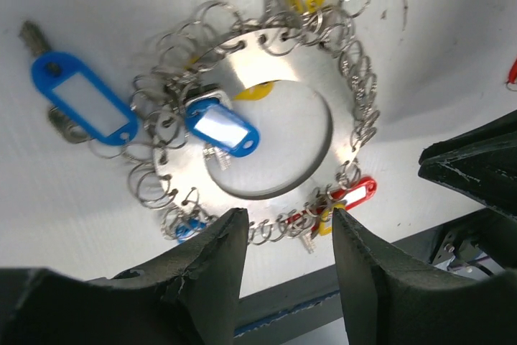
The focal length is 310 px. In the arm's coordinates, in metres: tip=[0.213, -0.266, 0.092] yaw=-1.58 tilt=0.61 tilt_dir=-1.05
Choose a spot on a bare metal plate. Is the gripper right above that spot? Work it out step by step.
Bare metal plate: at (250, 67)
Spot straight below the gripper: (237, 155)
Error right in the image ≈ 0.014 m
Error up in the image ≈ 0.051 m
Image right, in the arm's axes = (cos(yaw), sin(yaw)) = (cos(-1.58), sin(-1.58)) = (-0.009, -1.000)
Image up, in the arm's axes = (-sin(yaw), cos(yaw)) = (1.000, -0.009)
Move = error right × image right + error up × image up = 0.014 × (-0.009, -1.000) + 0.051 × (1.000, -0.009) = (0.051, -0.014) m
Target = tip + move = (0.213, -0.266) + (0.051, -0.014) = (0.264, -0.280) m
Length of the move = √(0.051² + (-0.014)²) = 0.053 m
Lined up (within 0.02 m)? 0.053 ≥ 0.02, so no
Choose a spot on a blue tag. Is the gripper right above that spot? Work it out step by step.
Blue tag: at (212, 121)
Spot straight below the gripper: (237, 155)
Error right in the image ≈ -0.014 m
Error up in the image ≈ 0.027 m
Image right, in the arm's axes = (cos(yaw), sin(yaw)) = (cos(-1.58), sin(-1.58)) = (-0.009, -1.000)
Image up, in the arm's axes = (-sin(yaw), cos(yaw)) = (1.000, -0.009)
Move = error right × image right + error up × image up = -0.014 × (-0.009, -1.000) + 0.027 × (1.000, -0.009) = (0.027, 0.014) m
Target = tip + move = (0.213, -0.266) + (0.027, 0.014) = (0.240, -0.252) m
Length of the move = √(0.027² + 0.014²) = 0.030 m
Lined up (within 0.02 m)? 0.030 ≥ 0.02, so no
